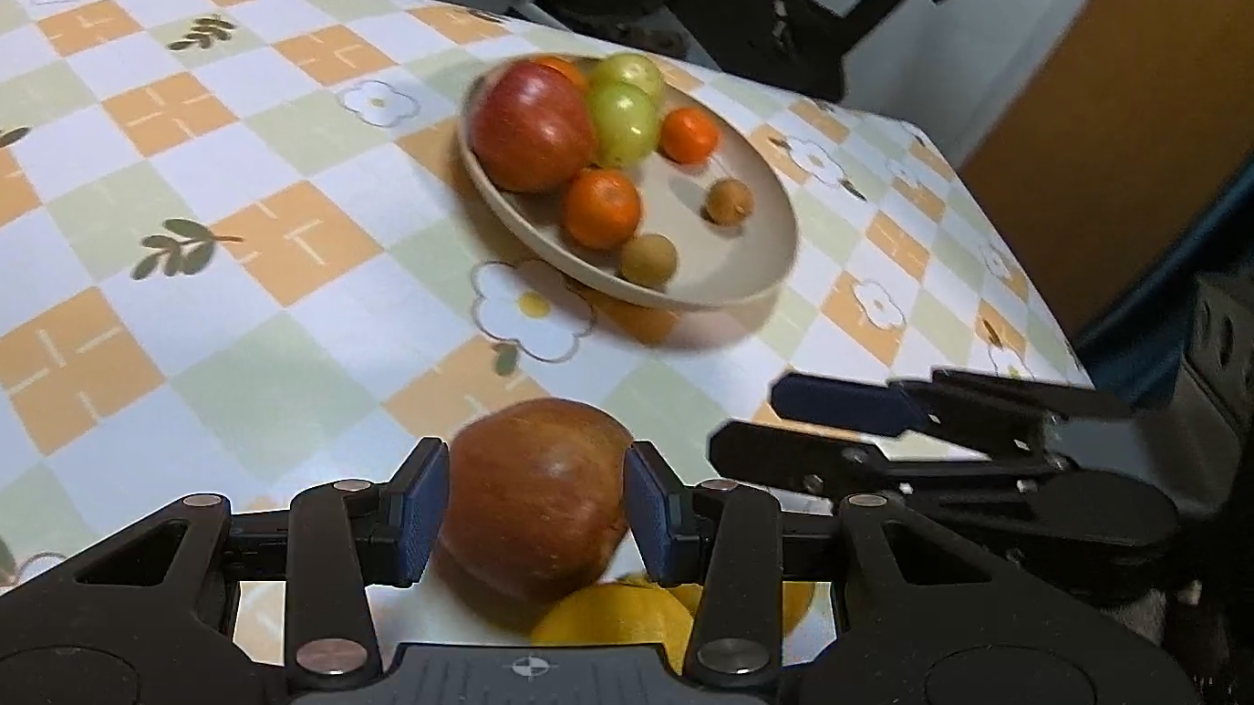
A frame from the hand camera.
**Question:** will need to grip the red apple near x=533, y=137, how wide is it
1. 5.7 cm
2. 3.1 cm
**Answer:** 1. 5.7 cm

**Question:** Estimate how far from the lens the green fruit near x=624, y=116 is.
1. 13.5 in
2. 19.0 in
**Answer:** 1. 13.5 in

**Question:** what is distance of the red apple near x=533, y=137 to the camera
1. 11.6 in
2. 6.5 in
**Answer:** 1. 11.6 in

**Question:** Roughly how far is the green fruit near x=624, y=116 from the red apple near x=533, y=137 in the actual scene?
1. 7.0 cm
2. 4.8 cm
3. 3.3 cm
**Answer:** 1. 7.0 cm

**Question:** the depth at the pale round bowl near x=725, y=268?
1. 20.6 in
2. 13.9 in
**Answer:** 2. 13.9 in

